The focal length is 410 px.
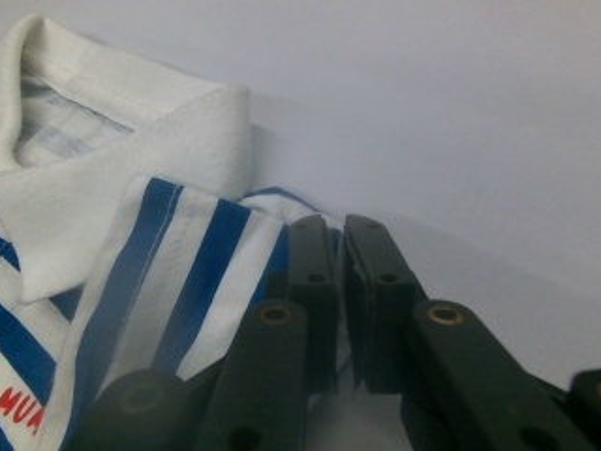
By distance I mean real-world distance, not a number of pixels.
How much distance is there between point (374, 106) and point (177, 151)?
66mm

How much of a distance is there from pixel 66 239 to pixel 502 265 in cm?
12.3

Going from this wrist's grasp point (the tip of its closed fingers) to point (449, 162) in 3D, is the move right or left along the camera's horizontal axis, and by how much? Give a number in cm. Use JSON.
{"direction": "right", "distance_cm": 3.7}

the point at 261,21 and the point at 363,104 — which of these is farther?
the point at 261,21

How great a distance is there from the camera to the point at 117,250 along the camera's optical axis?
10.9cm

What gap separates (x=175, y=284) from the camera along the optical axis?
10.2 cm

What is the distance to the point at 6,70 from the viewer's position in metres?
0.154

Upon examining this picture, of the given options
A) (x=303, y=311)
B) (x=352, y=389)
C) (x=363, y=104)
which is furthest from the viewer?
(x=363, y=104)

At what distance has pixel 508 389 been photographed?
2.09 inches

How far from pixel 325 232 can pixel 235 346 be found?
0.039 m

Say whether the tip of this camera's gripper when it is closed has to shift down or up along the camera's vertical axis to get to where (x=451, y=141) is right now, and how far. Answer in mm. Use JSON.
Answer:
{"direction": "up", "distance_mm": 32}

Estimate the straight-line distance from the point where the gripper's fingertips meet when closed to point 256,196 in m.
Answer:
0.025

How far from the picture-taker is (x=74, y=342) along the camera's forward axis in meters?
0.104

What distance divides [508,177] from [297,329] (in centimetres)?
8.5

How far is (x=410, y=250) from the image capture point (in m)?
0.113

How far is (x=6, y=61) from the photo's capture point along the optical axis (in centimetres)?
15.6

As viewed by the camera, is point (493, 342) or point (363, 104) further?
point (363, 104)

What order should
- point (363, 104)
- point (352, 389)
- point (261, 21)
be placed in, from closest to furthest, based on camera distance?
1. point (352, 389)
2. point (363, 104)
3. point (261, 21)

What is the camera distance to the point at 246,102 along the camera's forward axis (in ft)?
0.415

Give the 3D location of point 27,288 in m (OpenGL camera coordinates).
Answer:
(-0.079, -0.018, -0.117)

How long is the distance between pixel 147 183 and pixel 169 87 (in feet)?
0.151

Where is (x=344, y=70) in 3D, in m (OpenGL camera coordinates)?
(0.016, 0.056, -0.147)

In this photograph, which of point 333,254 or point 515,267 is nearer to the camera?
point 333,254

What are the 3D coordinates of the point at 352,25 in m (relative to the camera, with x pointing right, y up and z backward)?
(0.020, 0.077, -0.156)

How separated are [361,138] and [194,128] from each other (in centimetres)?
5.2

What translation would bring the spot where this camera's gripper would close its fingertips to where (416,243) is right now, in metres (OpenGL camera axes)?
(0.024, 0.001, -0.001)

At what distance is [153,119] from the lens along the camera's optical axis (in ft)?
0.452
